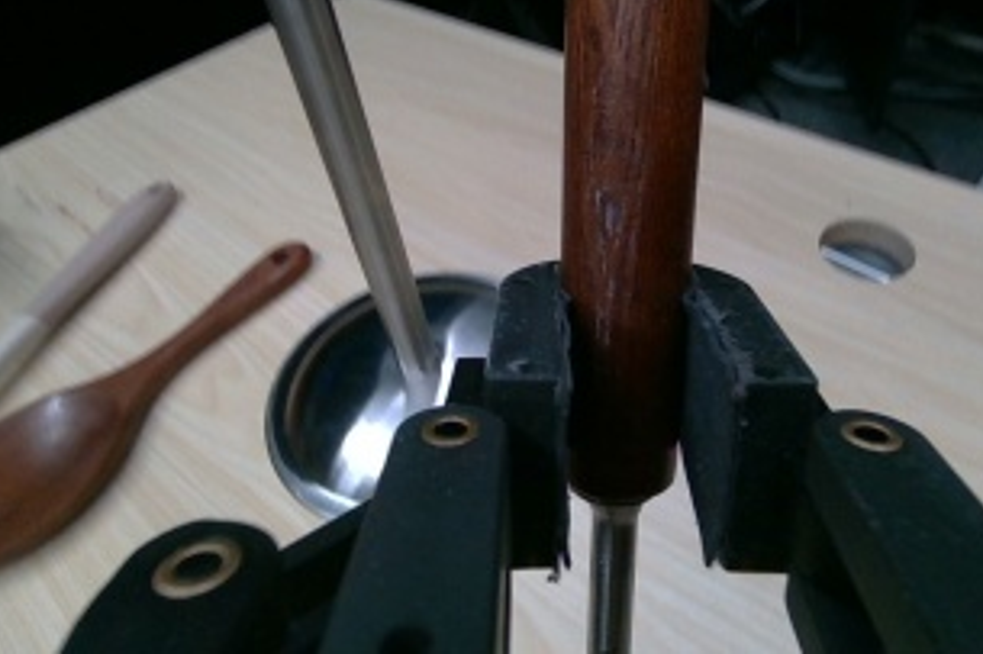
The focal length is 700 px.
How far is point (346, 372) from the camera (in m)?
0.335
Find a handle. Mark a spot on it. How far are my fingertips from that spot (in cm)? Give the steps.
Where the fingertips would meet: at (605, 308), depth ≈ 11.2 cm
Handle: at (636, 124), depth ≈ 8.1 cm
Forward = object depth - fingertip depth = 8.1 - 11.2 = -3.1 cm
Right of the fingertips ≈ 0.1 cm
Down from the fingertips ≈ -2.3 cm
Distance = sqrt(forward^2 + right^2 + down^2) = sqrt((-3.1)^2 + 0.1^2 + (-2.3)^2) = 3.9 cm
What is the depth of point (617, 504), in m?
0.094
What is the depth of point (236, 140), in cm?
50.4
